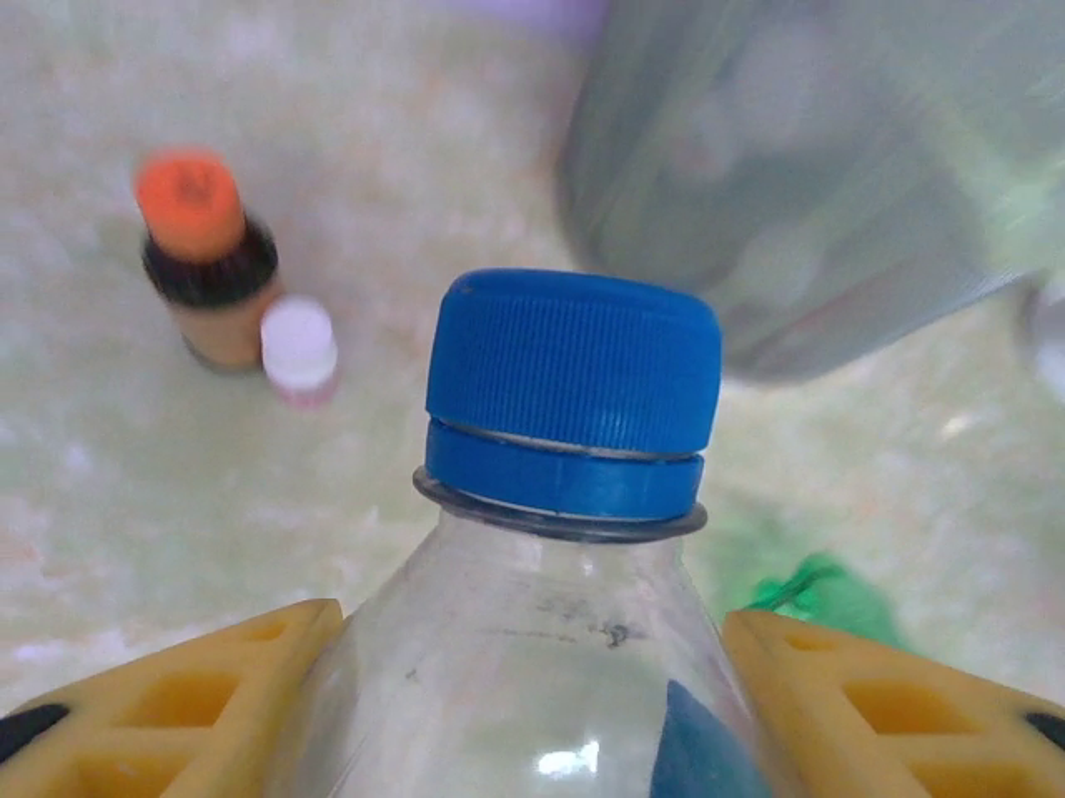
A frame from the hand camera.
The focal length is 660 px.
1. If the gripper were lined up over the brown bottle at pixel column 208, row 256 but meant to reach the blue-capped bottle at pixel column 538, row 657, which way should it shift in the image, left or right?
right
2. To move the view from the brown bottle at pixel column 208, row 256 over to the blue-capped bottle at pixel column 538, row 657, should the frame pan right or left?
right
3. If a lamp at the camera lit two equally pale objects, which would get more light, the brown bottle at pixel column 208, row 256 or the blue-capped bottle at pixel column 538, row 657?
the blue-capped bottle
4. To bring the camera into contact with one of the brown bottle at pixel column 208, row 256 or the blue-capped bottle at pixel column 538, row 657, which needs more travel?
the brown bottle
